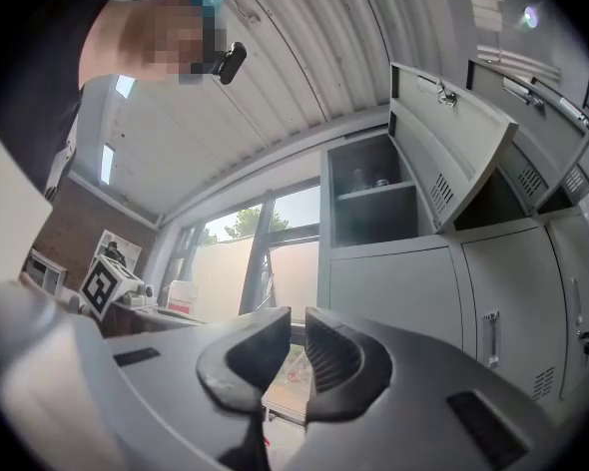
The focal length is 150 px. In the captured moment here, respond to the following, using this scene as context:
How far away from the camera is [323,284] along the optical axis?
0.331 m

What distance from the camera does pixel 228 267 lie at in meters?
1.750

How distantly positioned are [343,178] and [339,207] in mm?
207

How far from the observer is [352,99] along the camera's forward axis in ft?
3.514

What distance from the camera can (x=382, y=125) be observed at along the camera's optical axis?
1.085 metres

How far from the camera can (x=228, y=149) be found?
5.486 feet

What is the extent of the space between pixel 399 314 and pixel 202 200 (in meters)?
2.834

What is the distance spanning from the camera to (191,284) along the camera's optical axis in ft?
3.686

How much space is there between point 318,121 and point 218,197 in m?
1.703

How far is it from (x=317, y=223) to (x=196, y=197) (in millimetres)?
2158

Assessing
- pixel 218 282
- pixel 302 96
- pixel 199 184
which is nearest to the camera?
pixel 302 96

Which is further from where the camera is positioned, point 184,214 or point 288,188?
point 184,214

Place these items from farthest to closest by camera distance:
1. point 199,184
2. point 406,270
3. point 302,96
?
point 199,184, point 302,96, point 406,270

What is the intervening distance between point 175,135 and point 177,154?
12.74 inches

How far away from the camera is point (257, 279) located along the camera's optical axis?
1.432m

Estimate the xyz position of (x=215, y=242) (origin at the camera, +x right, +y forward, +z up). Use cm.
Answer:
(-120.9, 215.8, -11.3)

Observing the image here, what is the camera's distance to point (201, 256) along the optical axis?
2.200 metres

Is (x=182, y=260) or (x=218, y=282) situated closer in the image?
(x=218, y=282)

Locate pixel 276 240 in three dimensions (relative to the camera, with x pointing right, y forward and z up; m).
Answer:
(-0.185, 1.500, -0.055)

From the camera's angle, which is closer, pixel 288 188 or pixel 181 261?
pixel 288 188

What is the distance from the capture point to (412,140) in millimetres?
303

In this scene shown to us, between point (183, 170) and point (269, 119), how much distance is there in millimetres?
1603

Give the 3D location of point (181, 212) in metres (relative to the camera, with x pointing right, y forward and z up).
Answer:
(-2.370, 2.737, 0.490)
